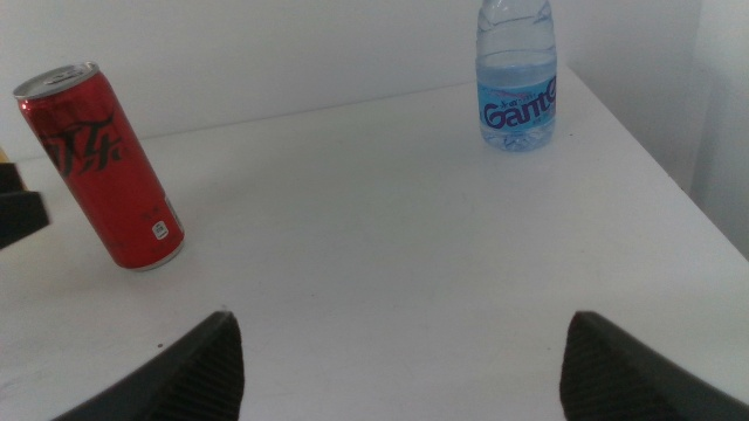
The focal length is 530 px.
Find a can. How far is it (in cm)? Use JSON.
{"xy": [104, 170], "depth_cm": 36.6}
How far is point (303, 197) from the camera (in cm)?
46.4
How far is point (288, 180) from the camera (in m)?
0.492
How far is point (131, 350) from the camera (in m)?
0.341
